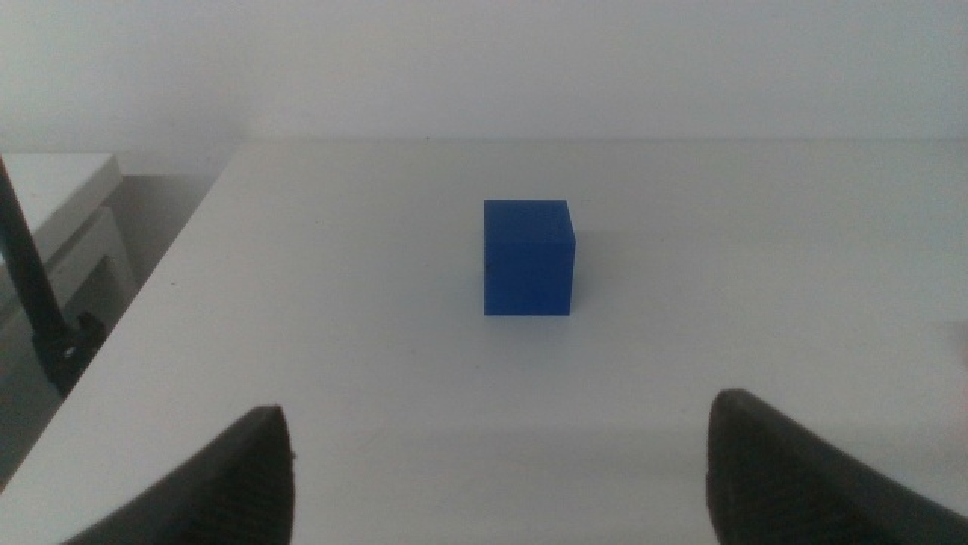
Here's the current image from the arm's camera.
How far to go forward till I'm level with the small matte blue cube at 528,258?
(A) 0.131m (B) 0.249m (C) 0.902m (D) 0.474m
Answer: (B) 0.249m
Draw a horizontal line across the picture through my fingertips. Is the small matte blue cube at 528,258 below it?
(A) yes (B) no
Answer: (B) no
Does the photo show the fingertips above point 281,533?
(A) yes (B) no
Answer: (A) yes
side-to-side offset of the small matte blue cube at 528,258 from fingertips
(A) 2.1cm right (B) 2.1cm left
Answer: (A) 2.1cm right
